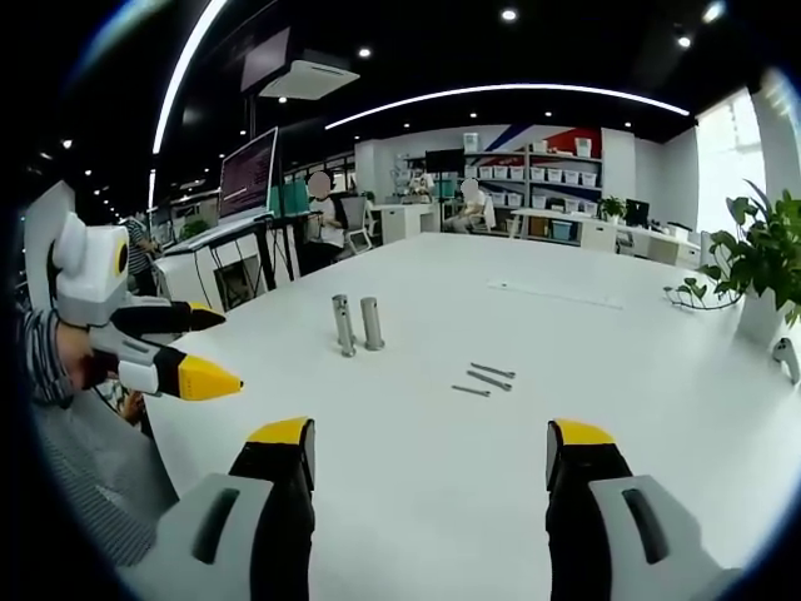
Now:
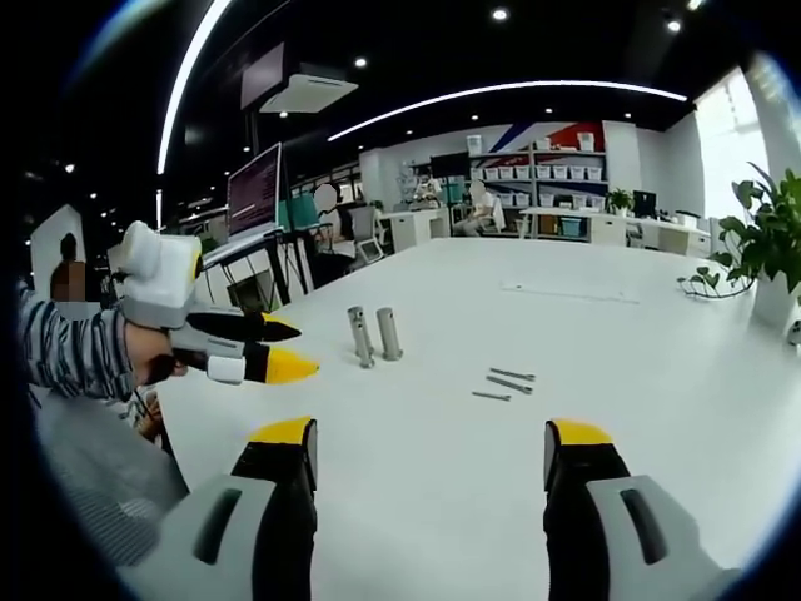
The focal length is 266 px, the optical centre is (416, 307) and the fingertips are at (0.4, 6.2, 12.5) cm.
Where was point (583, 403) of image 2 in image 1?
[564, 403]
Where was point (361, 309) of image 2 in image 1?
[345, 298]
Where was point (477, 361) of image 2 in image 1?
[459, 354]
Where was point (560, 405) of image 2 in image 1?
[540, 403]
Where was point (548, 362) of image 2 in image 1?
[530, 360]
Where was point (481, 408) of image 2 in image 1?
[462, 403]
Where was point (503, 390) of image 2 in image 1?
[483, 385]
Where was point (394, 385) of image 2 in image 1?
[377, 375]
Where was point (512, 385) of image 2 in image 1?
[492, 380]
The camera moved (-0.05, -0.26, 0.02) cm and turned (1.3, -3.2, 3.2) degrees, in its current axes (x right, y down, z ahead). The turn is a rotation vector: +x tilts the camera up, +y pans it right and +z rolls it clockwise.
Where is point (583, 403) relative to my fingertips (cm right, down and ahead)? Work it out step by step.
Same point in image 1: (564, 403)
Lens distortion: too large to triangulate
Estimated depth: about 20.8 cm
Right of the camera: about 16.3 cm
Down from the camera: about 9.4 cm
Offset = (right, down, depth) - fingertips = (16.3, 9.4, 20.8) - (0.4, 6.2, 12.5) = (15.9, 3.2, 8.3) cm
Between the fingers? no
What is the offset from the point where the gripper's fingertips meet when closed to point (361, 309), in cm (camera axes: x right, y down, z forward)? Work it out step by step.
Same point in image 1: (345, 298)
Lens distortion: small
Corrected for the turn = (345, 298) rotated by (-1.3, 3.2, -3.2) degrees = (360, 308)
Parallax in x = 360 - 361 = -1 px, too small to triangulate
Estimated depth: about 33.1 cm
Right of the camera = (x - centre x) * depth / focal length = (361 - 416) * 33.1 / 266 = -6.8 cm
Down from the camera = (y - centre y) * depth / focal length = (309 - 307) * 33.1 / 266 = 0.2 cm
Offset = (right, down, depth) - fingertips = (-6.8, 0.2, 33.1) - (0.4, 6.2, 12.5) = (-7.2, -6.0, 20.6) cm
Between the fingers? no
